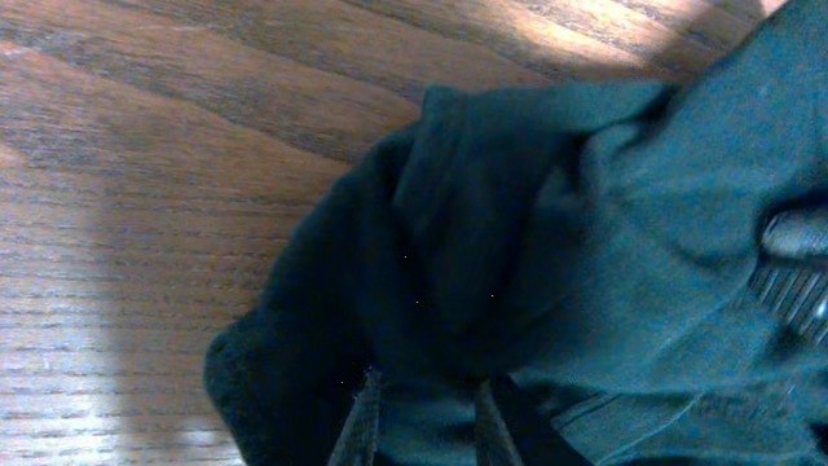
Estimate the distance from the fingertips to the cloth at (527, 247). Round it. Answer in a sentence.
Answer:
The Euclidean distance from the gripper fingertips to the cloth at (527, 247) is 4 centimeters.
